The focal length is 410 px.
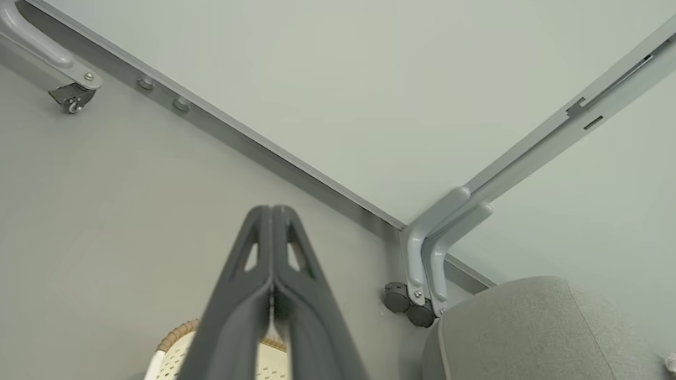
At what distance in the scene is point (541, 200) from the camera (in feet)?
3.242

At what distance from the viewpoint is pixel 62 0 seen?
726 millimetres

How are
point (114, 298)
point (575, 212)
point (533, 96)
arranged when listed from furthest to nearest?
point (575, 212) → point (533, 96) → point (114, 298)

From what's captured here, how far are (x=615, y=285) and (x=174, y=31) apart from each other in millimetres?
1200

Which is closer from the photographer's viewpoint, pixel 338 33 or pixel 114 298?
pixel 114 298

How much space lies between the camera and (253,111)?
86.4 centimetres

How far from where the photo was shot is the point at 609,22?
774mm

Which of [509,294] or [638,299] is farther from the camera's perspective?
[638,299]

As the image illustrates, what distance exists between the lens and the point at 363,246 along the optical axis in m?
1.024

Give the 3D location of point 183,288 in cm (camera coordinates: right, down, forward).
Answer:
(-24.7, 15.9, 62.1)

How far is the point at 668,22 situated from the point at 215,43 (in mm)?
769

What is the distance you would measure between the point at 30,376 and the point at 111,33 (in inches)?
25.45

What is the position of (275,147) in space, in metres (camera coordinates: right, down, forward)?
(-0.139, -0.096, 0.915)

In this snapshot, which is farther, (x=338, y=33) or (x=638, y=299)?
(x=638, y=299)

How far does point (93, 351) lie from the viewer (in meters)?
0.473

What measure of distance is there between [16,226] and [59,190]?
0.095 m

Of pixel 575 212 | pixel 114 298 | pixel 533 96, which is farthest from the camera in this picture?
pixel 575 212

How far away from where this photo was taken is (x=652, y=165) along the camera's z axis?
93.1 centimetres

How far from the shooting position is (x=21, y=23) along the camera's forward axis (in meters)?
0.625

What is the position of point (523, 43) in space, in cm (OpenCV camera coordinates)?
(31.6, -25.2, 79.5)

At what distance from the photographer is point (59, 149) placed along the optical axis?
63.4 centimetres

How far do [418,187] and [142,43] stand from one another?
66.0cm

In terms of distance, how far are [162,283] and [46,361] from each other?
0.201 meters
